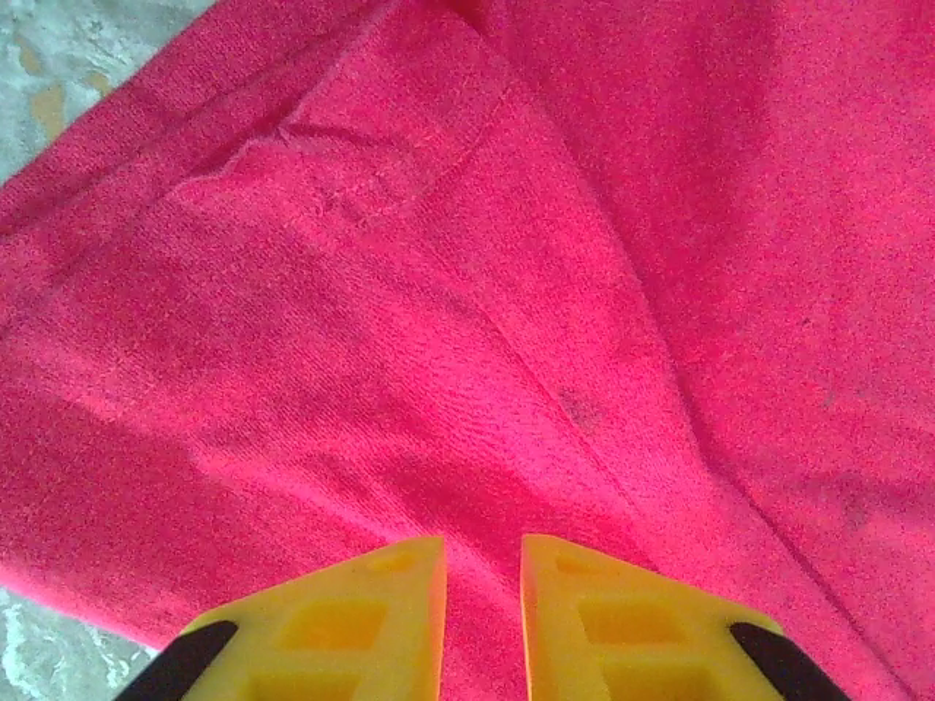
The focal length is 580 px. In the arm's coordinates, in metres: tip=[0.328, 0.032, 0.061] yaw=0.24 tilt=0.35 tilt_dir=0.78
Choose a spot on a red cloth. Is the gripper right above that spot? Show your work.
Red cloth: at (482, 273)
Going straight down, the gripper lands at: (425, 452)
Error right in the picture ≈ 0.011 m
Error up in the picture ≈ 0.043 m
Picture right, in the arm's axes = (cos(yaw), sin(yaw)) = (cos(0.24), sin(0.24)) = (0.971, 0.238)
Picture up, in the arm's axes = (-sin(yaw), cos(yaw)) = (-0.238, 0.971)
Move = error right × picture right + error up × picture up = 0.011 × (0.971, 0.238) + 0.043 × (-0.238, 0.971) = (0.000, 0.044) m
New position = tip + move = (0.328, 0.032) + (0.000, 0.044) = (0.328, 0.076) m
Distance to move = √(0.000² + 0.044²) = 0.044 m
Lined up (within 0.02 m)? 0.044 ≥ 0.02, so no
